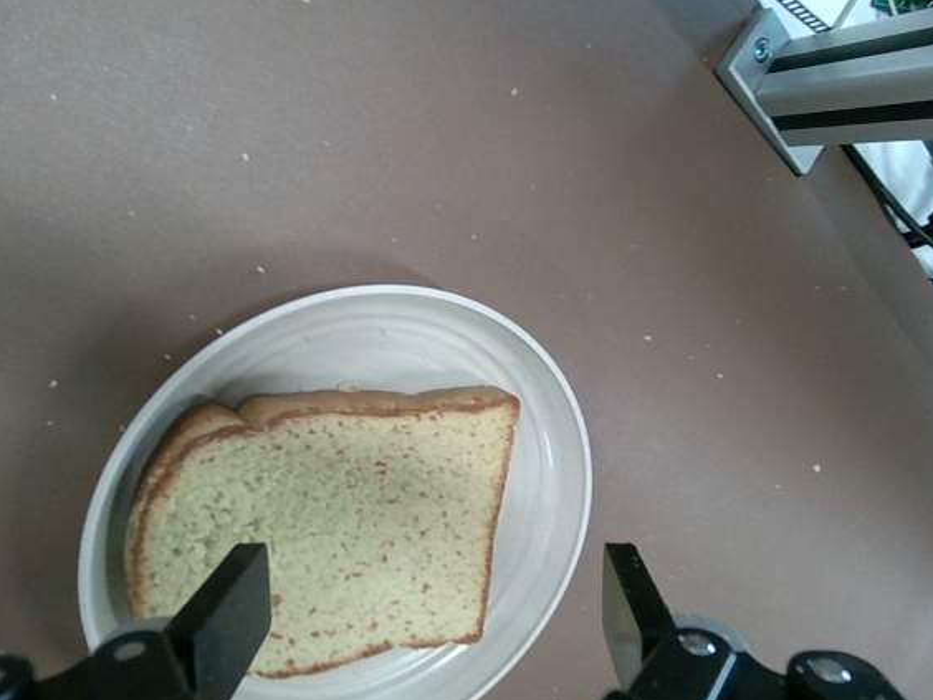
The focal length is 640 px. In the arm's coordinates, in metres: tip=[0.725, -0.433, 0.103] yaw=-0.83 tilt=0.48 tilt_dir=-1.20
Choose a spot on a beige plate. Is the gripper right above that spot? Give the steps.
Beige plate: at (555, 462)
Going straight down, the gripper lands at: (347, 436)
Gap right in the picture ≈ 0.097 m
Gap up in the picture ≈ -0.038 m
Picture right, in the arm's axes = (cos(yaw), sin(yaw)) = (cos(-0.83), sin(-0.83)) = (0.675, -0.738)
Picture up, in the arm's axes = (-sin(yaw), cos(yaw)) = (0.738, 0.675)
Move = gap right * picture right + gap up * picture up = 0.097 * (0.675, -0.738) + (-0.038) * (0.738, 0.675) = (0.037, -0.097) m
Goal = tip + move = (0.725, -0.433) + (0.037, -0.097) = (0.762, -0.530) m
Length of the move = sqrt(0.037^2 + (-0.097)^2) = 0.104 m
Lined up (within 0.02 m)? 0.104 >= 0.02, so no
